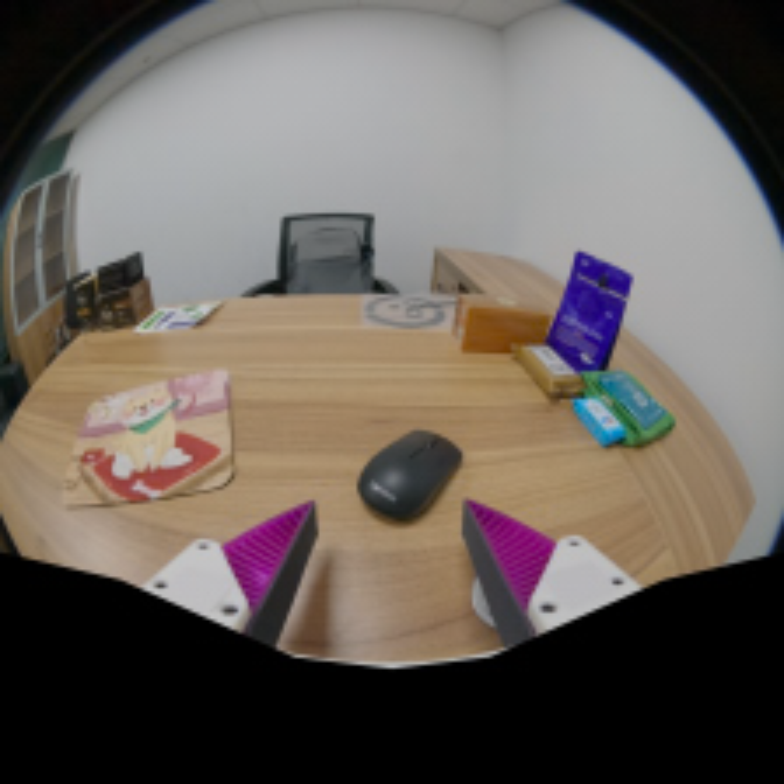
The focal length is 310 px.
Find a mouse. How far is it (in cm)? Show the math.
Pixel: (407, 474)
Opposite edges: (384, 448), (433, 498)
Size in the image = sqrt((433 - 384)^2 + (498 - 448)^2) = 70 px
True size: about 5.8 cm
Depth = focal length * true size / size in the image = 310 * 5.8 / 70 = 25.7 cm
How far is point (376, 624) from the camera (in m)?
0.160
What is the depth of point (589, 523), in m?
0.227
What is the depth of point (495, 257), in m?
1.290
